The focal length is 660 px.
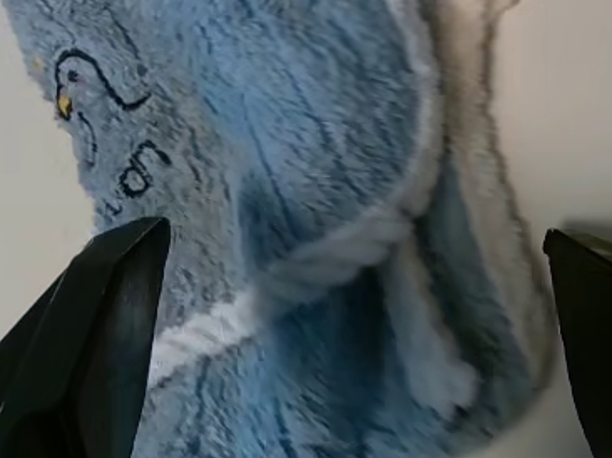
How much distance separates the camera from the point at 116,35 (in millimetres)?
205

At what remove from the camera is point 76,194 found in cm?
21.4

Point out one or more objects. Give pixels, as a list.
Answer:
- rag [266, 151]

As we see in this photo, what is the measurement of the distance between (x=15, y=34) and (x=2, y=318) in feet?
0.34

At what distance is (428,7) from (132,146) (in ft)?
0.32

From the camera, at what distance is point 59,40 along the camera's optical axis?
8.63 inches

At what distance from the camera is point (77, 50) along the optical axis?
214mm

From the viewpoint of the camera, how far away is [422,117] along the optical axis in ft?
0.47

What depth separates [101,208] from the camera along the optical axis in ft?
0.67

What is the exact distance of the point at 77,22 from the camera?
216 mm

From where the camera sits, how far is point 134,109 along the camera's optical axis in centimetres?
19.9

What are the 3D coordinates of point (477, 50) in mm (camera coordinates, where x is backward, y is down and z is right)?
(-140, -38, 37)

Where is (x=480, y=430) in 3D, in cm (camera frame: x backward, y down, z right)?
(-14.2, 4.3, 3.7)
